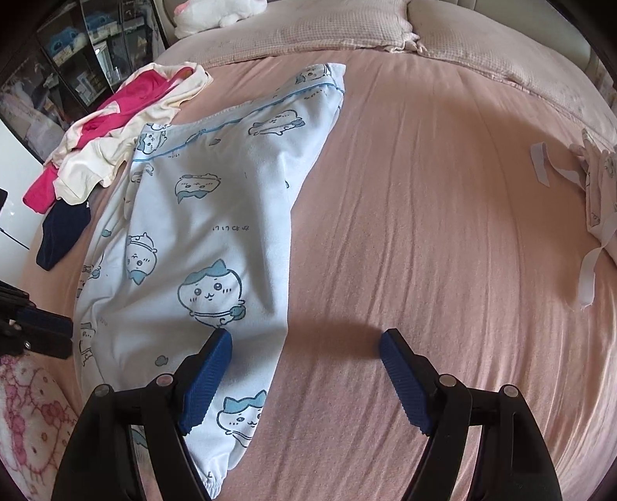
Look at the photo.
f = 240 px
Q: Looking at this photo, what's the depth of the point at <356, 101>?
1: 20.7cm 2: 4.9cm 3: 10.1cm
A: 1
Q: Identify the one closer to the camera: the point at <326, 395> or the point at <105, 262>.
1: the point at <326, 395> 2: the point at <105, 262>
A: 1
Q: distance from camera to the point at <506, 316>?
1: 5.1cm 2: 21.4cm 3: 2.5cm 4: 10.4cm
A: 4
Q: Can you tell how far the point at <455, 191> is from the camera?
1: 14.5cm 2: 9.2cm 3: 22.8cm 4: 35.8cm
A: 1
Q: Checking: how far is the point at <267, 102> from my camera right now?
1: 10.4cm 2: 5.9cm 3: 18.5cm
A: 3
